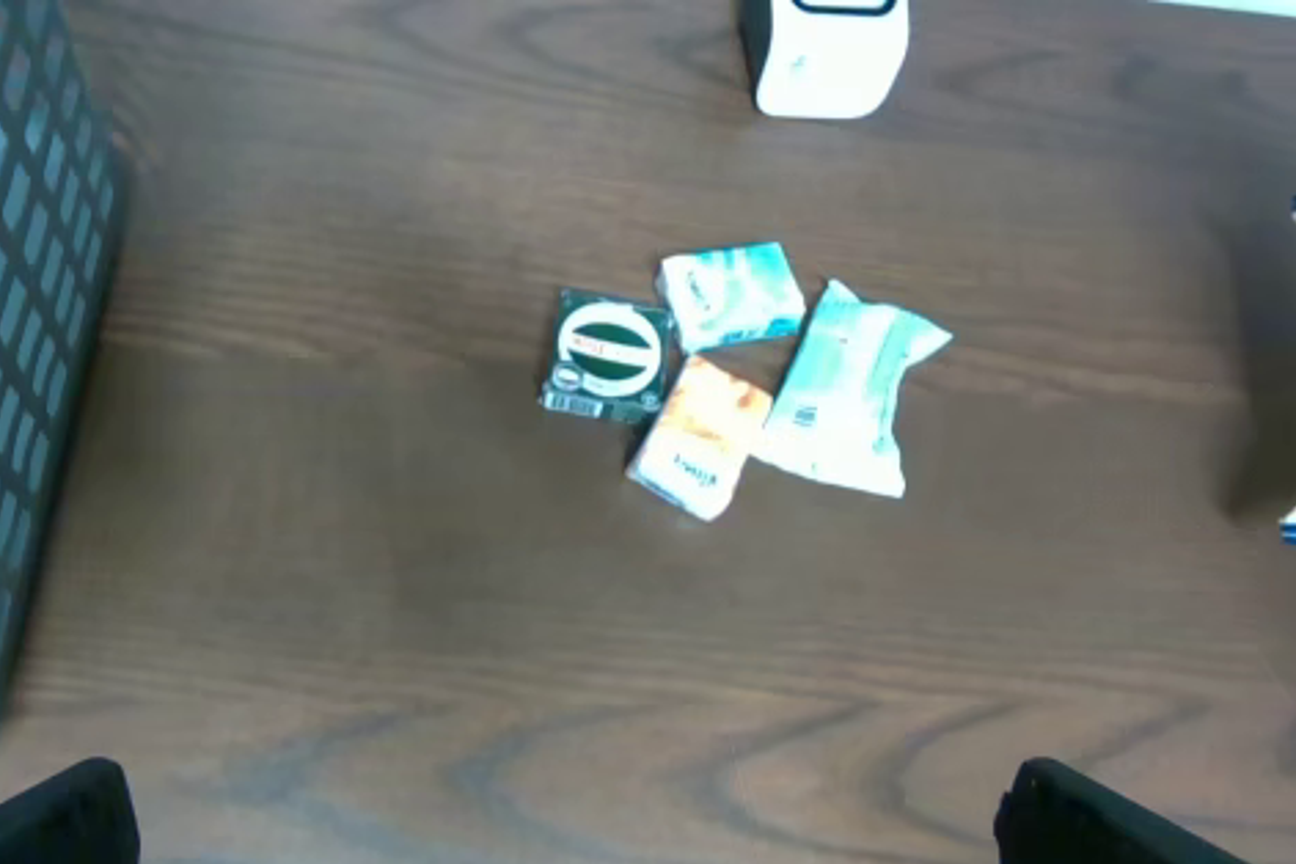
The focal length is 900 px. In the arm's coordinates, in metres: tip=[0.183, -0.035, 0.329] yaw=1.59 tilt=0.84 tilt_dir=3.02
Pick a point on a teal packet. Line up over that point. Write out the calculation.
Teal packet: at (603, 383)
Spot straight below the gripper: (446, 836)
Gap right in the image ≈ 0.070 m
Gap up in the image ≈ 0.225 m
Image right, in the arm's axes = (cos(yaw), sin(yaw)) = (cos(1.59), sin(1.59)) = (-0.019, 1.000)
Image up, in the arm's axes = (-sin(yaw), cos(yaw)) = (-1.000, -0.019)
Move = gap right · image right + gap up · image up = 0.070 · (-0.019, 1.000) + 0.225 · (-1.000, -0.019) = (-0.226, 0.066) m
Goal = tip + move = (0.183, -0.035) + (-0.226, 0.066) = (-0.043, 0.031) m
Distance to move = √((-0.226)² + 0.066²) = 0.235 m
Lined up before moving (within 0.02 m)? 0.235 ≥ 0.02, so no
